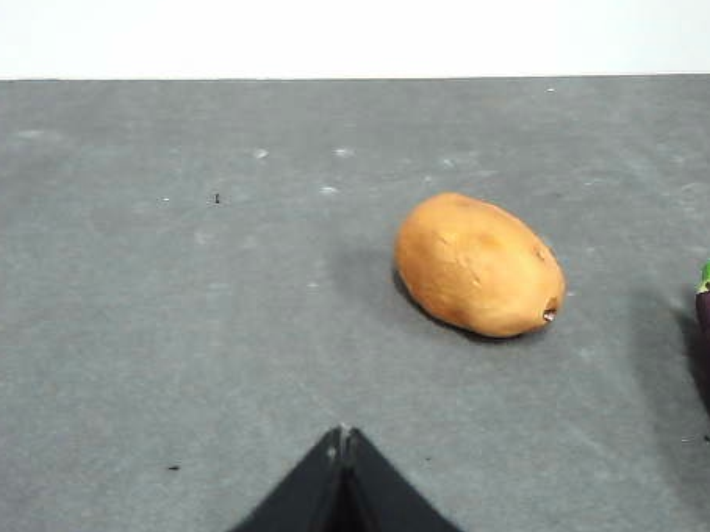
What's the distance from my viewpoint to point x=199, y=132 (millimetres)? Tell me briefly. About 585 mm from the camera.
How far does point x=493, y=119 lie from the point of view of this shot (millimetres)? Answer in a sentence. It's about 626 mm away.
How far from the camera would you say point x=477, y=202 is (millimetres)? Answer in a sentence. That's 362 mm.
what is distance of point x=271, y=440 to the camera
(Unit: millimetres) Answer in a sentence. Its depth is about 284 mm.
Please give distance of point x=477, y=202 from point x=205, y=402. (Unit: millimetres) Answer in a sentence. It comes to 167 mm.
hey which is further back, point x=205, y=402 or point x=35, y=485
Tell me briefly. Looks like point x=205, y=402.
